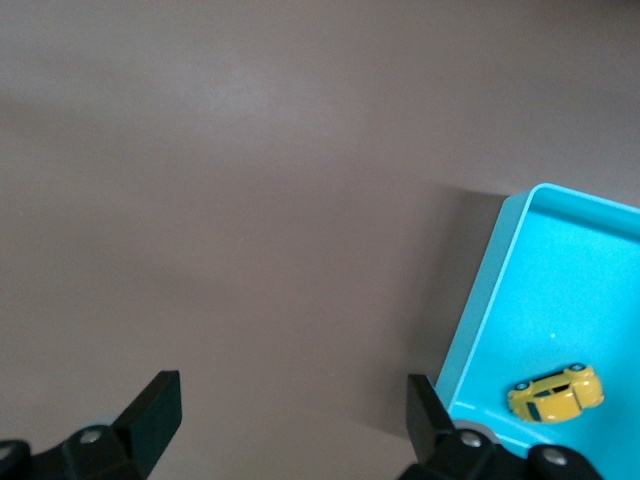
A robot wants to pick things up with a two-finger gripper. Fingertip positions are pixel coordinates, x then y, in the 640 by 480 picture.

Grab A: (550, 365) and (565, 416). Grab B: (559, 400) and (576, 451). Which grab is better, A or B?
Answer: A

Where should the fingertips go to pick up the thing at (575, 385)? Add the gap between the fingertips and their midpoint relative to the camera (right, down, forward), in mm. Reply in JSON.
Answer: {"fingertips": [[539, 361], [565, 423]], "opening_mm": 86, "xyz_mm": [282, 186, 470]}

